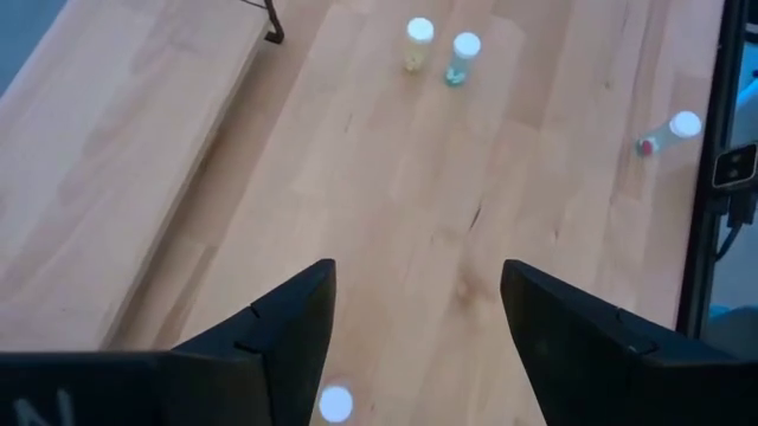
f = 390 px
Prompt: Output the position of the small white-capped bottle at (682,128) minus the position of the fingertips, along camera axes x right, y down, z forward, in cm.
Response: [29.0, -10.7, 26.9]

